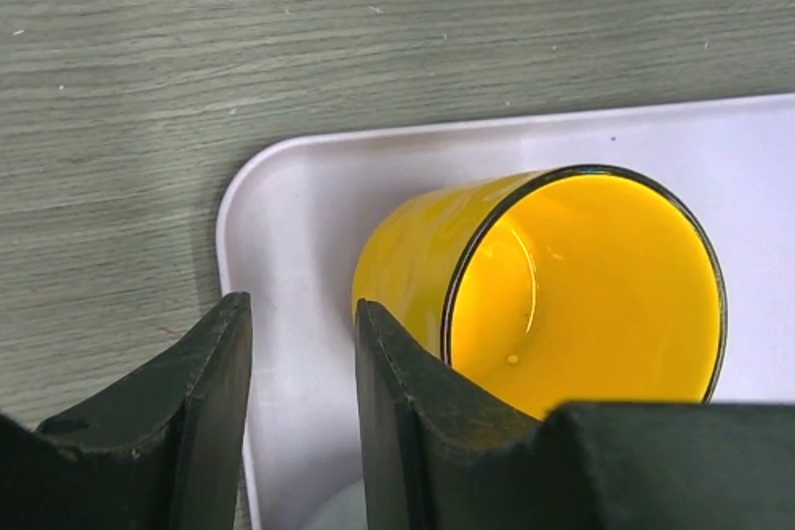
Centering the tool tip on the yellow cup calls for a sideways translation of 9.6 centimetres to the right.
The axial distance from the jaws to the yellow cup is 5.0 centimetres.
